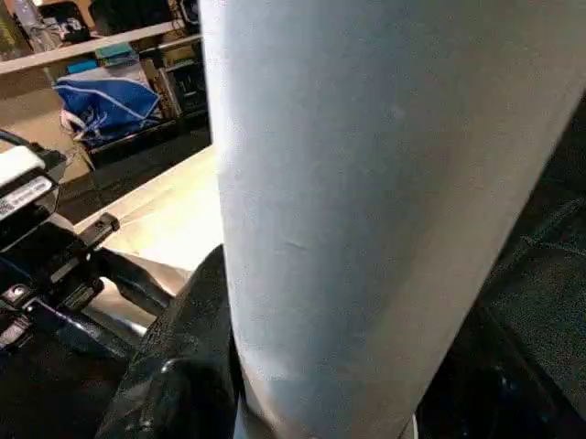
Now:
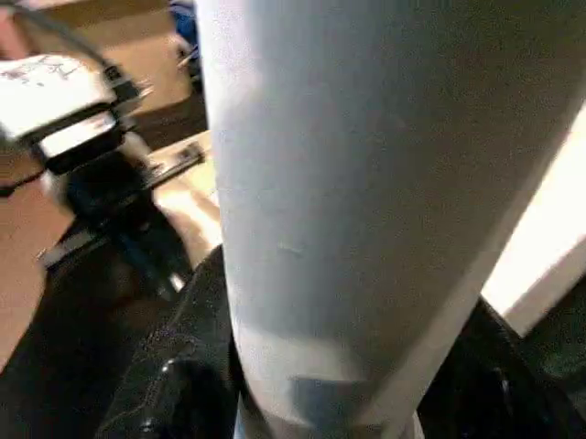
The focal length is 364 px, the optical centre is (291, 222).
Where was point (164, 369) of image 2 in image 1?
on the gripper
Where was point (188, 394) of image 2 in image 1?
on the gripper
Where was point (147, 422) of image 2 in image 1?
on the gripper
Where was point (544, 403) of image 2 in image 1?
on the gripper
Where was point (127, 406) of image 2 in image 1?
on the gripper
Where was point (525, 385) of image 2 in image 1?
on the gripper
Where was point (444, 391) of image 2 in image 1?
on the gripper
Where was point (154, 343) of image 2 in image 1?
on the gripper
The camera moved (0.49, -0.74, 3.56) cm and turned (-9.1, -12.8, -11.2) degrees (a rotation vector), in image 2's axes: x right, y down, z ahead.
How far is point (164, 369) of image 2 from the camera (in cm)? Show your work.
In image 1: it moves with the camera, so can't triangulate
Depth by eye ≈ 6.4 cm
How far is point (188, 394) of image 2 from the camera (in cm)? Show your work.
In image 1: it moves with the camera, so can't triangulate
Depth by eye ≈ 6.3 cm
